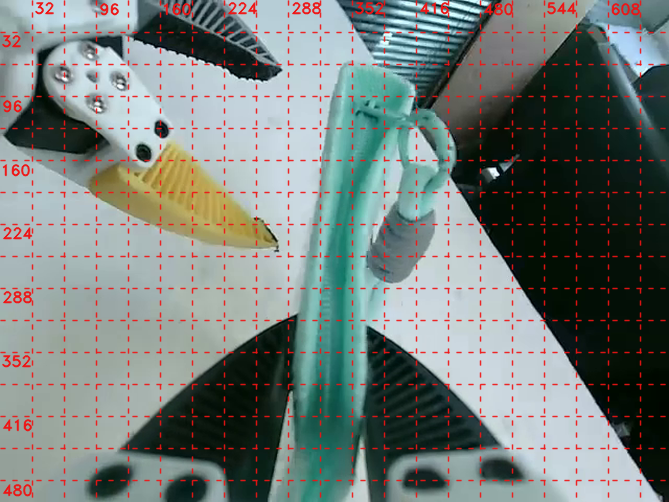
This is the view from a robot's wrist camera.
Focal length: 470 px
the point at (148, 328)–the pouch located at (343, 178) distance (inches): 8.7
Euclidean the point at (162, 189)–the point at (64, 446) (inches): 7.1
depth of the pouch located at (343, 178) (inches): 5.1
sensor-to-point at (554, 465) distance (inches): 16.3
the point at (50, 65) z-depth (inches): 4.9
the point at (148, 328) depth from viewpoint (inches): 11.7
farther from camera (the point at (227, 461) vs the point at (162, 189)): point at (162, 189)
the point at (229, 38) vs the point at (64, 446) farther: point at (64, 446)
